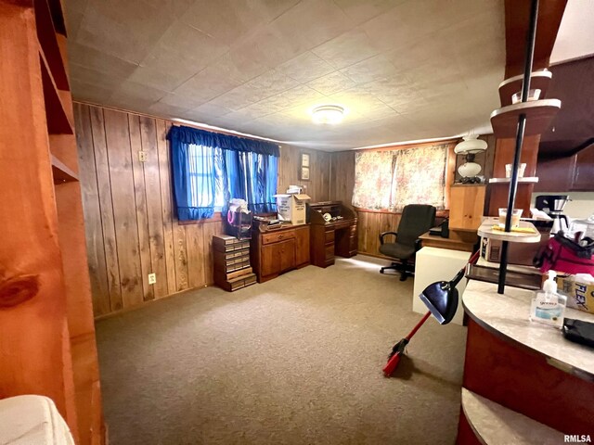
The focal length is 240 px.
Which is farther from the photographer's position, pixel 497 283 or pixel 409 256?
pixel 409 256

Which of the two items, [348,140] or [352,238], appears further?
[352,238]

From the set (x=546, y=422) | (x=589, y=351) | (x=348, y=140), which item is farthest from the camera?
(x=348, y=140)

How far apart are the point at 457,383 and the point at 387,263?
278 centimetres

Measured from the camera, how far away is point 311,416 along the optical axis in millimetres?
1448

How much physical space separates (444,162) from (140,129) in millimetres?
4217

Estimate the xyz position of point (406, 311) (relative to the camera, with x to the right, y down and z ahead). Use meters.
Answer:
(1.20, 0.98, 2.65)

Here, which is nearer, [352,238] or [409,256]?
[409,256]

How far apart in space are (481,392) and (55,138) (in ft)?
7.11

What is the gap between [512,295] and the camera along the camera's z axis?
106 cm

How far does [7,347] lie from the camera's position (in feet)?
1.55

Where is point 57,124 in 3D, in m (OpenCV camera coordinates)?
(-0.96, -0.39, 0.97)

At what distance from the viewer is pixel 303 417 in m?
1.44

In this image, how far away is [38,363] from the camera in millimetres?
498

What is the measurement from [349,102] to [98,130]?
2457 millimetres

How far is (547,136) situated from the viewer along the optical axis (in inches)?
72.9

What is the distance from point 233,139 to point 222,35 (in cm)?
219

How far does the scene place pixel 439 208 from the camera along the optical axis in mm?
3955

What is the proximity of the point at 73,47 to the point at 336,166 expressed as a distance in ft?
14.3

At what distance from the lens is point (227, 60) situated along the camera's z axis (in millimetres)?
1539

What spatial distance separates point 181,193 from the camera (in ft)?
9.73

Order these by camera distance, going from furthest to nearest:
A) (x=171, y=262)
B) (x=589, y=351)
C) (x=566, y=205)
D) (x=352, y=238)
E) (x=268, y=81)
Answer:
(x=352, y=238)
(x=171, y=262)
(x=566, y=205)
(x=268, y=81)
(x=589, y=351)

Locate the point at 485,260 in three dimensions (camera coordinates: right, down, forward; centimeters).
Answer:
(116, 24, 149)
